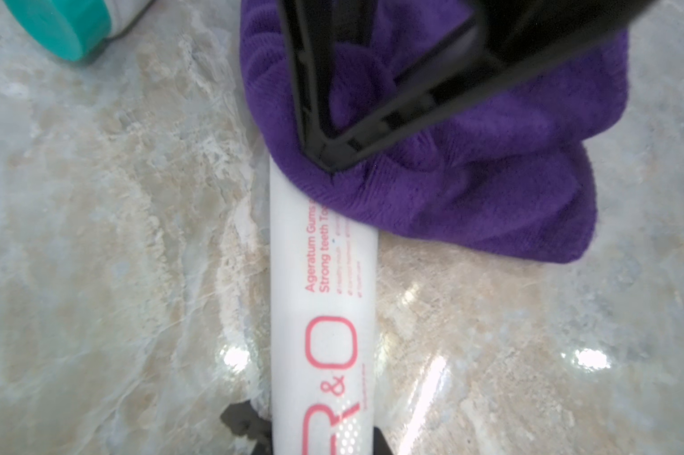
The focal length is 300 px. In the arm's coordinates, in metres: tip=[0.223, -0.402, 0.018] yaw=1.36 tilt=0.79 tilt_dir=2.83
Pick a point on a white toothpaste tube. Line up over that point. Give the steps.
White toothpaste tube: pixel (323, 247)
Spot straight below the gripper: (324, 435)
Gap right in the image ≈ -0.002 m
Gap up in the image ≈ 0.052 m
Image right, in the arm's axes = (cos(yaw), sin(yaw)) = (cos(1.36), sin(1.36)) = (0.209, 0.978)
Image up, in the arm's axes = (-sin(yaw), cos(yaw)) = (-0.978, 0.209)
Move = gap right × image right + gap up × image up = -0.002 × (0.209, 0.978) + 0.052 × (-0.978, 0.209) = (-0.051, 0.009) m
Target = tip + move = (0.223, -0.402) + (-0.051, 0.009) = (0.172, -0.393) m
Length of the move = √((-0.051)² + 0.009²) = 0.052 m
Lined up before moving (within 0.02 m)? 0.052 ≥ 0.02, so no
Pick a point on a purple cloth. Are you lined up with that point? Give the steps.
Purple cloth: pixel (487, 182)
Spot straight below the gripper: (324, 435)
Gap right in the image ≈ 0.062 m
Gap up in the image ≈ 0.083 m
Image right, in the arm's axes = (cos(yaw), sin(yaw)) = (cos(1.36), sin(1.36)) = (0.209, 0.978)
Image up, in the arm's axes = (-sin(yaw), cos(yaw)) = (-0.978, 0.209)
Move = gap right × image right + gap up × image up = 0.062 × (0.209, 0.978) + 0.083 × (-0.978, 0.209) = (-0.068, 0.078) m
Target = tip + move = (0.223, -0.402) + (-0.068, 0.078) = (0.155, -0.324) m
Length of the move = √((-0.068)² + 0.078²) = 0.103 m
Lined up (within 0.02 m)? 0.103 ≥ 0.02, so no
